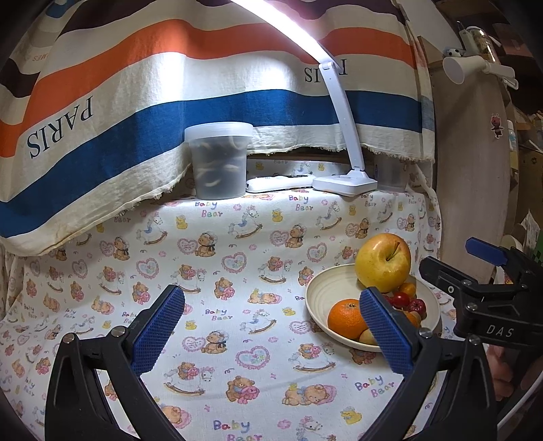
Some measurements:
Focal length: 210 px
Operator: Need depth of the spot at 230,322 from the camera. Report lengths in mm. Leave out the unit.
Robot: 250
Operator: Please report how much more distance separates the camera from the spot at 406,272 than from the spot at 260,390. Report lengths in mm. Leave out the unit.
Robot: 99
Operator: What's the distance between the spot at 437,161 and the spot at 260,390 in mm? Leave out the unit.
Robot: 555
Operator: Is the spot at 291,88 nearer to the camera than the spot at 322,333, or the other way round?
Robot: spot at 322,333
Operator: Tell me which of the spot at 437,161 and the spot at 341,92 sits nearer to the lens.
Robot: spot at 341,92
